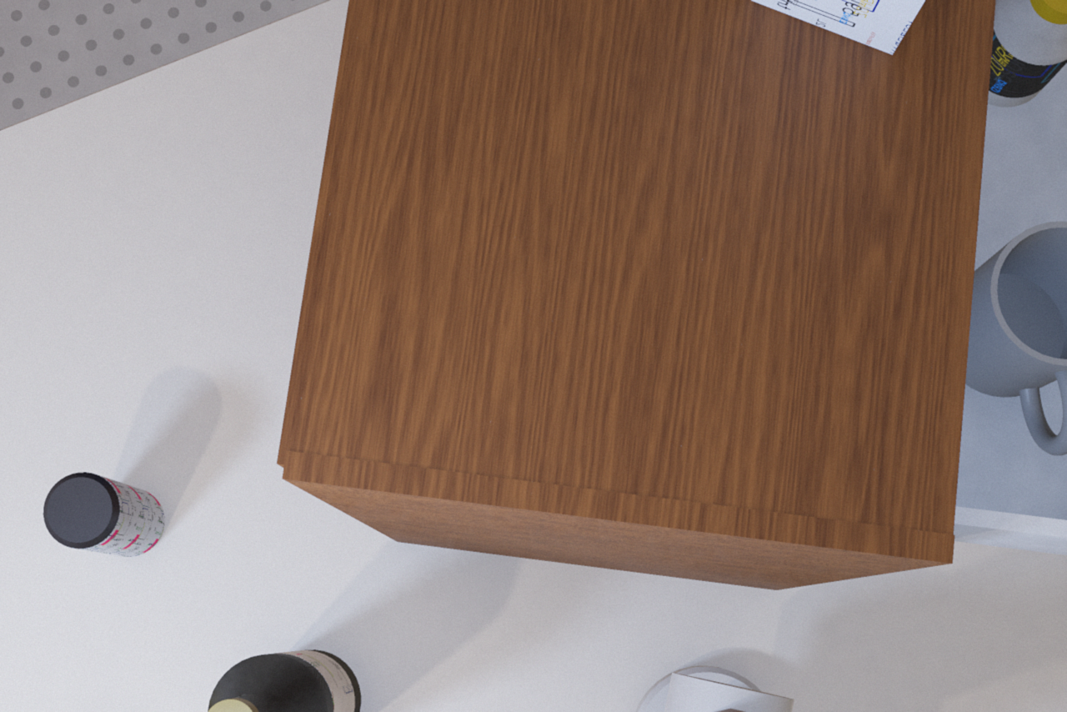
Please give distance of the surface at (898, 303) from the can at (102, 515). Report lengths in centimeters.
60.4cm
quick q: the surface at (898, 303) farther from cam than the surface at (683, 574)?
no
What is the depth value of the surface at (29, 444) in centimeters?
119.5cm
How far is the surface at (262, 643) from where the picture was taken in centimeters?
116.7cm
How much more remote from the camera is the can at (102, 515) than the surface at (499, 273) in centimeters?
36.6cm
In this picture, how far from the camera is the surface at (664, 699) in centimeters?
112.2cm
